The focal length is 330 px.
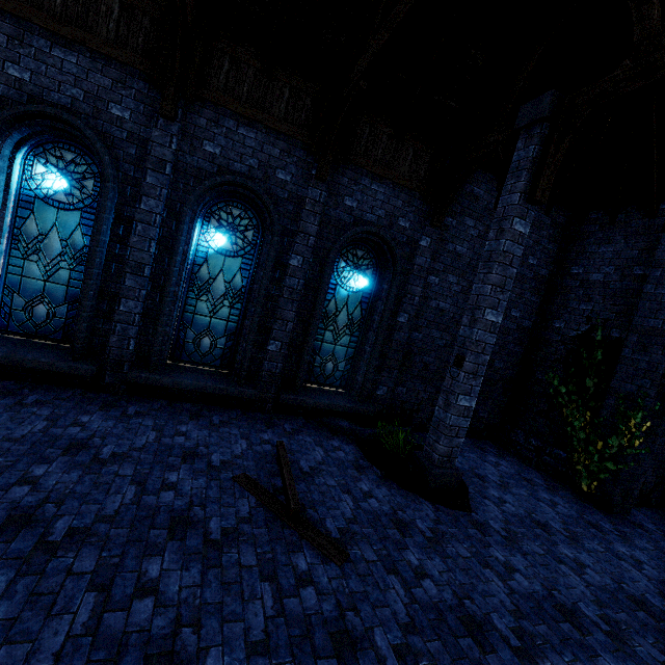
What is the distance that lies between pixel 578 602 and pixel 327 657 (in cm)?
359

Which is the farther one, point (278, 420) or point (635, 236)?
point (635, 236)

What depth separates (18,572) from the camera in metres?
2.83

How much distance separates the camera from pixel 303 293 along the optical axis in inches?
296

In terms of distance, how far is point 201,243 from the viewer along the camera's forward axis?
700 cm

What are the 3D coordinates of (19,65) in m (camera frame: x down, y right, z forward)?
(-4.28, -5.03, 5.34)

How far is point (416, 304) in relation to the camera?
332 inches

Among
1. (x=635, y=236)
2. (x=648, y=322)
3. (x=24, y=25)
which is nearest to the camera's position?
(x=24, y=25)

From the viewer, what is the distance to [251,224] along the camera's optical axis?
7262 mm

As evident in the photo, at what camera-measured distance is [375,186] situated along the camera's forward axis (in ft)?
25.0

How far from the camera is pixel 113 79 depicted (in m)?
5.75

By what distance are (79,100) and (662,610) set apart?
1180 centimetres

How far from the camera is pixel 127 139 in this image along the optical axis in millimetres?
5961

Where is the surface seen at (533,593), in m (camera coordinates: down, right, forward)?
(3.31, 2.55, 4.21)

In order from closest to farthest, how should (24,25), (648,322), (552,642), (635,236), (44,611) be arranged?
(44,611), (552,642), (24,25), (648,322), (635,236)

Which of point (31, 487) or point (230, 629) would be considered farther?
point (31, 487)

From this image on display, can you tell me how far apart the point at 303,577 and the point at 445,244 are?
299 inches

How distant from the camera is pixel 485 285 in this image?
19.1 feet

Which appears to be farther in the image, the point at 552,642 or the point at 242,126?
the point at 242,126

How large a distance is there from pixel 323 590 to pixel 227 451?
2825 millimetres

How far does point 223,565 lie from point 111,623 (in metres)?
1.01

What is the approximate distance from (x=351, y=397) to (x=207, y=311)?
4.03 meters

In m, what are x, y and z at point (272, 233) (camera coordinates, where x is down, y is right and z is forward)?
(-2.05, -1.24, 6.88)
